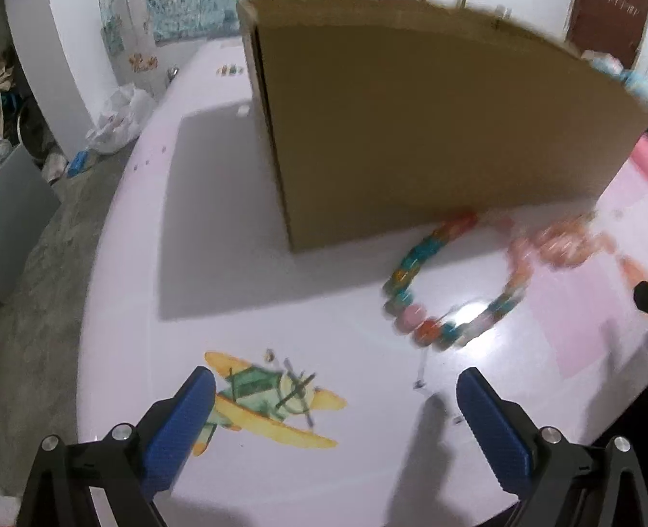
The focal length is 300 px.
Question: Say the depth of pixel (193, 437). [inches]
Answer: I'd say 3.1 in.

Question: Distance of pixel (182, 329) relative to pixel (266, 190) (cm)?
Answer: Close to 9.7 cm.

